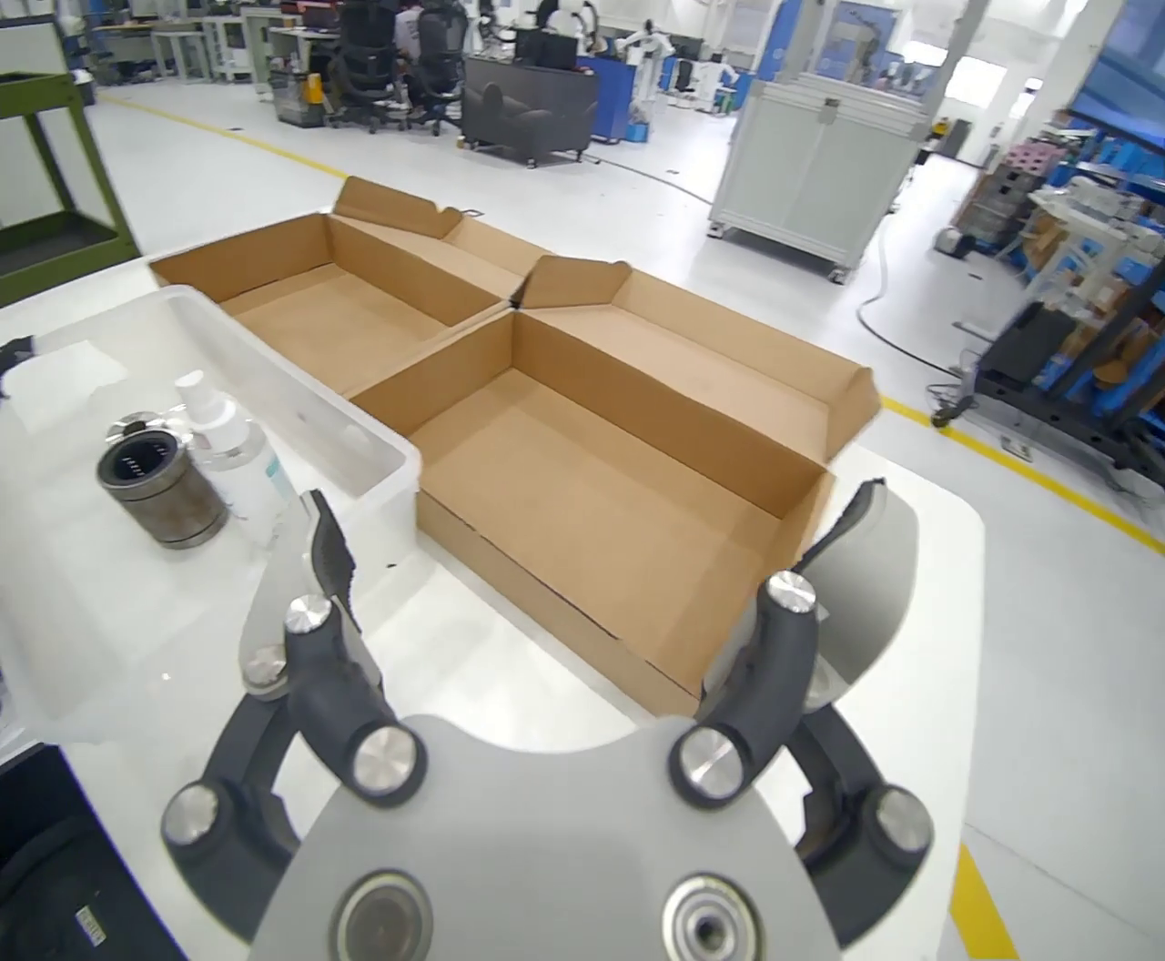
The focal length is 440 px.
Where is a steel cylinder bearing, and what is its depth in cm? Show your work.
Pixel: (160, 490)
Opposite edges: (118, 440), (211, 535)
Size in the image = √((211 − 118)² + (535 − 440)²) = 133 px
Actual size ≈ 8.4 cm
Depth = focal length × actual size / size in the image = 440 × 8.4 / 133 = 27.8 cm
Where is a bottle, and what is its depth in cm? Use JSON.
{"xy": [233, 448], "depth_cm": 24.3}
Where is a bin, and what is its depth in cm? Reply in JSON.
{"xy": [301, 400], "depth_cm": 30.7}
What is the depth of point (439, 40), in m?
3.260
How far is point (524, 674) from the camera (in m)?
0.272
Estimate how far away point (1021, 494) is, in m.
1.320
